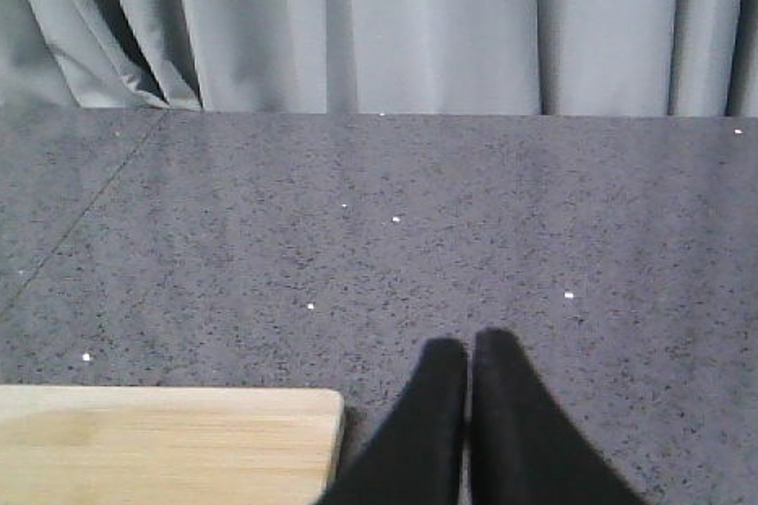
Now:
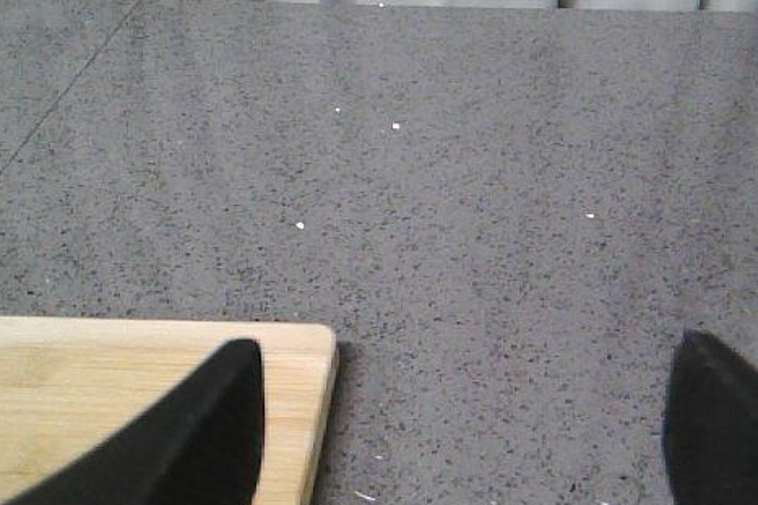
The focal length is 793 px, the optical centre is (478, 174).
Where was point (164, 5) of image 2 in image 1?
[187, 117]
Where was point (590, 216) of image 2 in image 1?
[569, 296]
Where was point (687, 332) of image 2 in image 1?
[654, 395]
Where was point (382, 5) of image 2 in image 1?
[383, 114]
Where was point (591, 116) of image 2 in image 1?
[571, 208]
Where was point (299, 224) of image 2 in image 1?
[310, 306]
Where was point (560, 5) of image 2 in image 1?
[543, 112]
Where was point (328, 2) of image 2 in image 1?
[335, 112]
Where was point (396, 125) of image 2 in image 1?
[396, 218]
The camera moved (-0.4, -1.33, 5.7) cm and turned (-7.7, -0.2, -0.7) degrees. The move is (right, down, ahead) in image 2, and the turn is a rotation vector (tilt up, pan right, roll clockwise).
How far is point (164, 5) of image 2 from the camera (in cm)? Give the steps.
Same point in image 1: (187, 117)
Lens distortion: small
Corrected for the turn = (187, 117) rotated by (7.7, 0.2, 0.7) degrees = (186, 5)
Parallax in x = 186 - 164 = 22 px
Pixels from centre = 186 - 478 = -292 px
Depth = (focal length · move right - pixels from centre · move ahead) / parallax = (793 · (-0.4) - (-292) · 5.7) / 22 = (-317.2 - (-1664.4)) / 22 = 1347.2 / 22 = 61.2 cm
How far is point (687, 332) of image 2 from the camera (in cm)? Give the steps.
Same point in image 1: (654, 395)
Lens distortion: small
Corrected for the turn = (654, 395) rotated by (7.7, 0.2, 0.7) degrees = (650, 286)
Parallax in y = 286 - 332 = -46 px
Pixels from centre = 286 - 174 = 112 px
Depth = (focal length · move down - pixels from centre · move ahead) / parallax = (793 · (-1.33) - 112 · 5.7) / (-46) = (-1054.69 - 638.4) / (-46) = -1693.09 / (-46) = 36.8 cm
